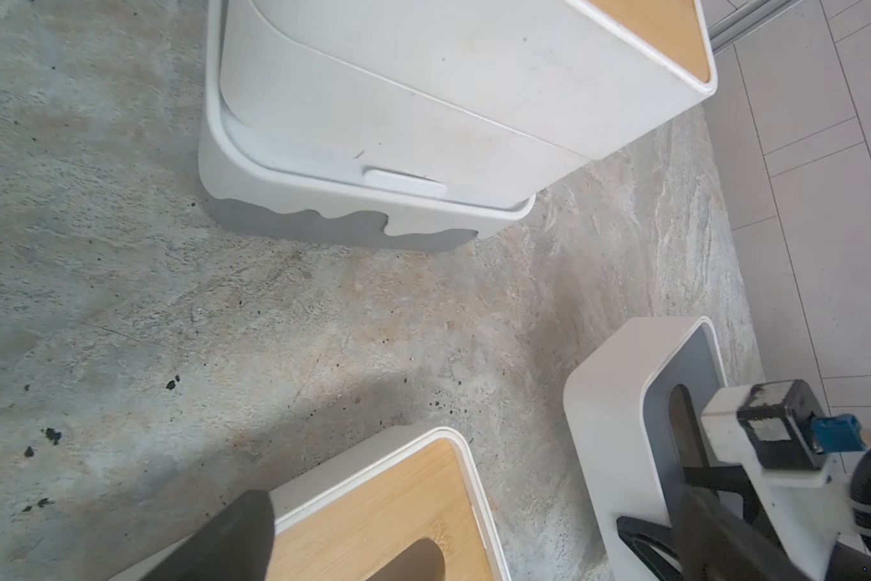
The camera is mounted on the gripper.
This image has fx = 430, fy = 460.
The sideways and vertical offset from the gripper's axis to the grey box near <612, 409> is 88 mm to the right and 120 mm down.
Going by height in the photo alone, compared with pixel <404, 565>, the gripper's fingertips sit higher.
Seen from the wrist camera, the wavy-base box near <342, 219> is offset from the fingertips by 75 mm to the left.
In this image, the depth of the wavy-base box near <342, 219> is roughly 236 mm.
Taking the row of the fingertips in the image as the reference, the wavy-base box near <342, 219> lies above it.
